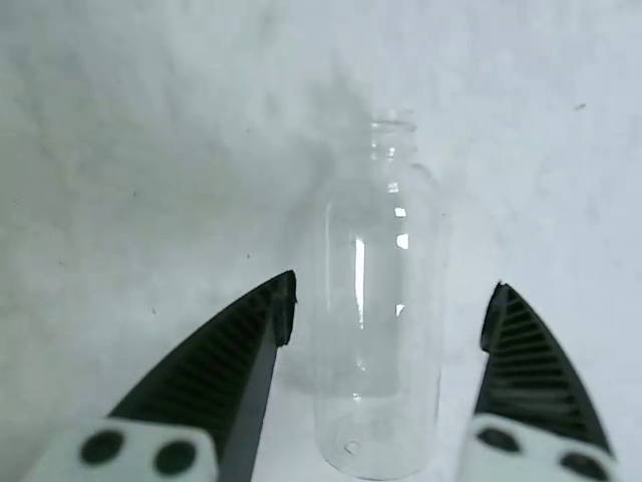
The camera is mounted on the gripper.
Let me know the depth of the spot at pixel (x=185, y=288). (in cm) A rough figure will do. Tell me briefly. Along the camera's viewing axis, the spot at pixel (x=185, y=288) is 16 cm out.
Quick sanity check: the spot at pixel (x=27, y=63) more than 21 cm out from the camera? no
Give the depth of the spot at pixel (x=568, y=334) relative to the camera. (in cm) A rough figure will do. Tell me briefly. From the viewpoint of this photo, the spot at pixel (x=568, y=334) is 17 cm away.
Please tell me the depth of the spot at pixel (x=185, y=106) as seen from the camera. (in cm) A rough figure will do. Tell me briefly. The range from the camera to the spot at pixel (x=185, y=106) is 15 cm.
